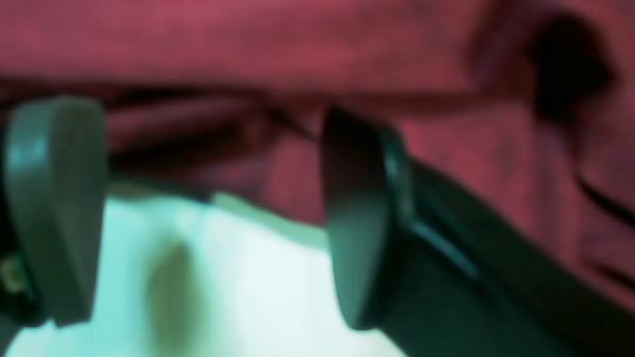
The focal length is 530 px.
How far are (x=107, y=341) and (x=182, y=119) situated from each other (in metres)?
0.060

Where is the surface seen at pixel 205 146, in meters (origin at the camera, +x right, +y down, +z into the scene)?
(-0.030, -0.009, 0.139)

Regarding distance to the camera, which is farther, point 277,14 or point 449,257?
point 277,14

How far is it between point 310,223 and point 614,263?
0.085m

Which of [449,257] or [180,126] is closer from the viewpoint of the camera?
[449,257]

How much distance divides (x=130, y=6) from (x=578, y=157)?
0.430 ft

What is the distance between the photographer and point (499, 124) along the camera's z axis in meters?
0.162

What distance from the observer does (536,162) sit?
163mm

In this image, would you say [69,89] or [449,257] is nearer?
[449,257]

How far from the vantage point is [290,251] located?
14.2 cm

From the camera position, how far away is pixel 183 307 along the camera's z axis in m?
0.134

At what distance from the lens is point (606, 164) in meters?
0.166

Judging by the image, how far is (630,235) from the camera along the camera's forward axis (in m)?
0.167

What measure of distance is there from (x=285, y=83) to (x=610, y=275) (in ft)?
0.343

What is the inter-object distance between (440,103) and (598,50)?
45 millimetres

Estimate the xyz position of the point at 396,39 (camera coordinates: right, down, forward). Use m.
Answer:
(0.021, -0.039, 0.155)

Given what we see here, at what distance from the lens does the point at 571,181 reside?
165mm

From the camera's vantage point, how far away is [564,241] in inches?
6.25

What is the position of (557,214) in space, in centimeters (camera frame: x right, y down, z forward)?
(6.3, 1.0, 16.0)

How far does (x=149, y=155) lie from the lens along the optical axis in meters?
0.134
